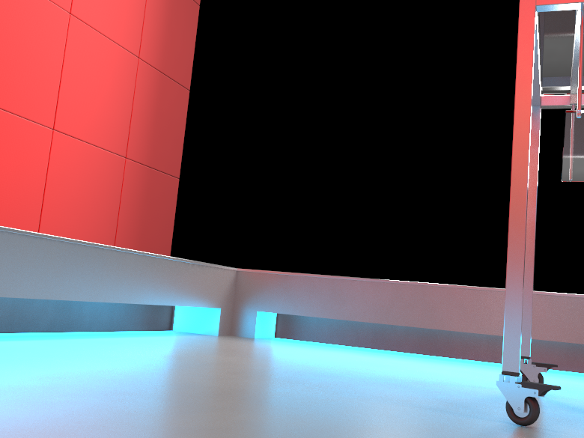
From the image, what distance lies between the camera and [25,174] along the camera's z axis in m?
2.58

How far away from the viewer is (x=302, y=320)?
262cm

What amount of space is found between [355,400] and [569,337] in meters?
1.27

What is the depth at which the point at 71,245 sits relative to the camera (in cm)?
166

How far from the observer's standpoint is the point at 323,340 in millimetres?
2574

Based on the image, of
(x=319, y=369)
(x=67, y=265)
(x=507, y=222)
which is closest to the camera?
(x=319, y=369)

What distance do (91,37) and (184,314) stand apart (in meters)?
1.32

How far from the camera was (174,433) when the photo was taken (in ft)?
2.31

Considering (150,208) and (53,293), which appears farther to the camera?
(150,208)

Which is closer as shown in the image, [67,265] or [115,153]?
[67,265]

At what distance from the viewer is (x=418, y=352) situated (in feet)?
8.00

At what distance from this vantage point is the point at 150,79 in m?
3.33

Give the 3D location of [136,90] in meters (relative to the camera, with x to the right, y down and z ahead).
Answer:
(-0.76, -0.62, 3.23)

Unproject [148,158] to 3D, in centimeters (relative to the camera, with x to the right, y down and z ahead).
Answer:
(-72, -31, 335)

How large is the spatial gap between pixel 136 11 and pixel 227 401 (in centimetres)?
266

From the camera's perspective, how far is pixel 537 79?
1.37 meters

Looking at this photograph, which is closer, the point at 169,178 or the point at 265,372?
the point at 265,372

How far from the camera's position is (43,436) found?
642 mm

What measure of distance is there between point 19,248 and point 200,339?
31.1 inches

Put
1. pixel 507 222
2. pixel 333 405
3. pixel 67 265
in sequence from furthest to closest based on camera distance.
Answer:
pixel 507 222 > pixel 67 265 > pixel 333 405

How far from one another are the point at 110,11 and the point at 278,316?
62.2 inches

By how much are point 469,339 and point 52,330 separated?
1.41 metres

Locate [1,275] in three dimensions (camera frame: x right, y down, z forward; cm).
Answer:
(-63, 12, 145)
